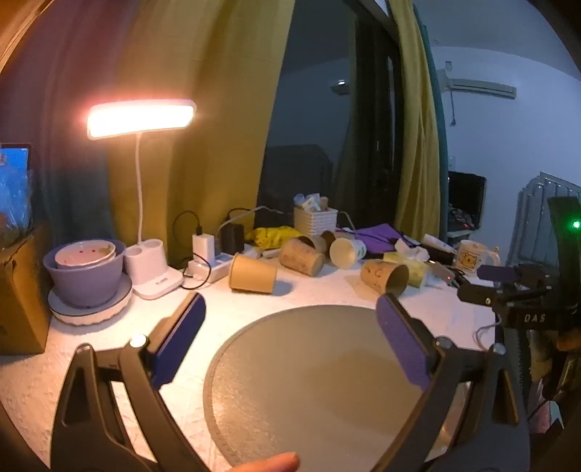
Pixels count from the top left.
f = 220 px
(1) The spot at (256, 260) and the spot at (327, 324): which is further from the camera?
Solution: It's the spot at (256, 260).
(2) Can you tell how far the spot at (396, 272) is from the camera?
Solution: 39.8 cm from the camera.
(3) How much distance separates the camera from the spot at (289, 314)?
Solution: Depth: 33.3 cm.
